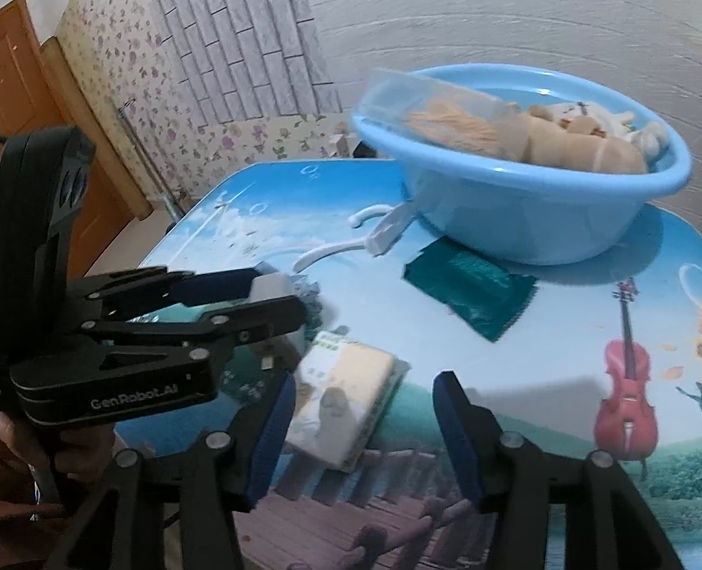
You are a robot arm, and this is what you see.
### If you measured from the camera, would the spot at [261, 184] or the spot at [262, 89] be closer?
The spot at [261, 184] is the nearer one.

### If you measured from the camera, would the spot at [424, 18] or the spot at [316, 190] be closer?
The spot at [316, 190] is the nearer one.

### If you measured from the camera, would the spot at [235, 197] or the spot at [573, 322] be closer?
The spot at [573, 322] is the nearer one.

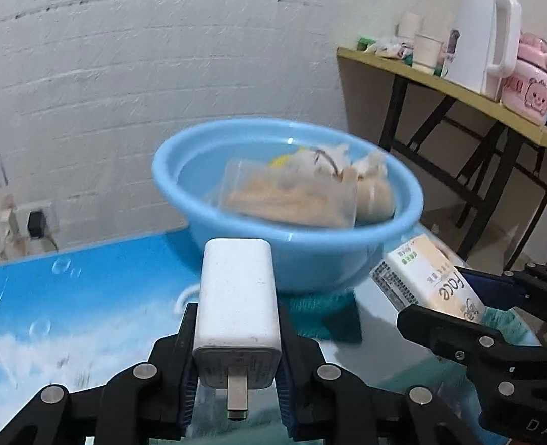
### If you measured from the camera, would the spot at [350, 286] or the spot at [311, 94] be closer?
The spot at [350, 286] is the nearer one.

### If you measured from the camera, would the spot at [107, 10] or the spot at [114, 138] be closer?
The spot at [107, 10] is the nearer one.

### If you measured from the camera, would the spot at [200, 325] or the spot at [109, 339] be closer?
The spot at [200, 325] is the nearer one.

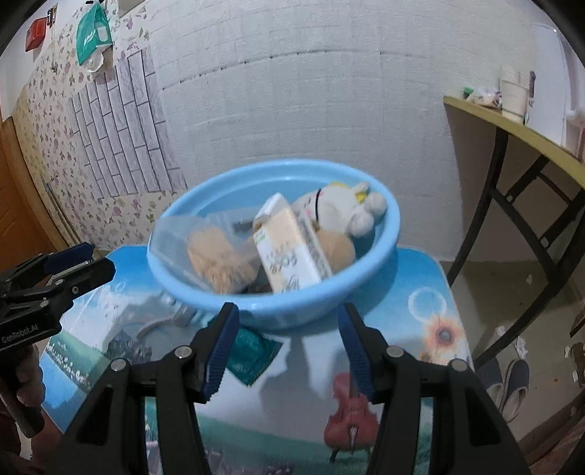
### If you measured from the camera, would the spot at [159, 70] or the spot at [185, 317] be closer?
The spot at [185, 317] is the nearer one.

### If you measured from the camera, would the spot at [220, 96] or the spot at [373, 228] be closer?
The spot at [373, 228] is the nearer one.

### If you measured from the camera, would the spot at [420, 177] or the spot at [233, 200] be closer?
The spot at [233, 200] is the nearer one.

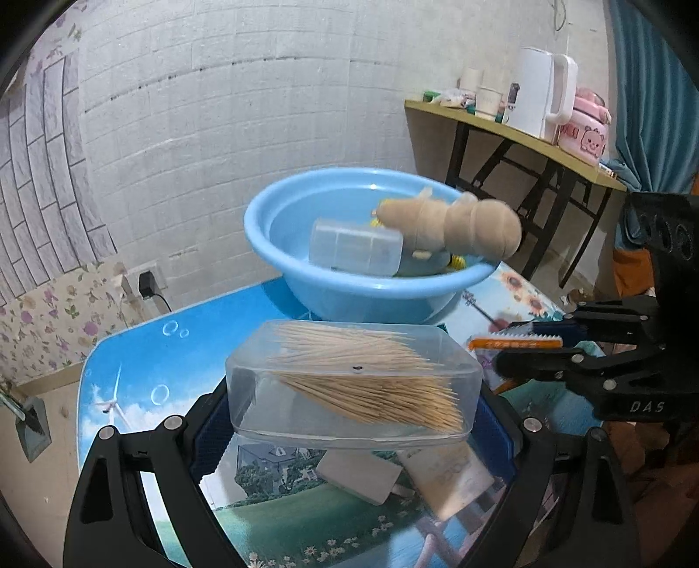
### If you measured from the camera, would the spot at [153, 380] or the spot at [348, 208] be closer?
The spot at [153, 380] is the nearer one.

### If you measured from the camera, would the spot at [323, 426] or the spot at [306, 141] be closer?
The spot at [323, 426] is the nearer one.

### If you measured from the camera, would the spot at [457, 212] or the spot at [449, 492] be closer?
The spot at [449, 492] is the nearer one.

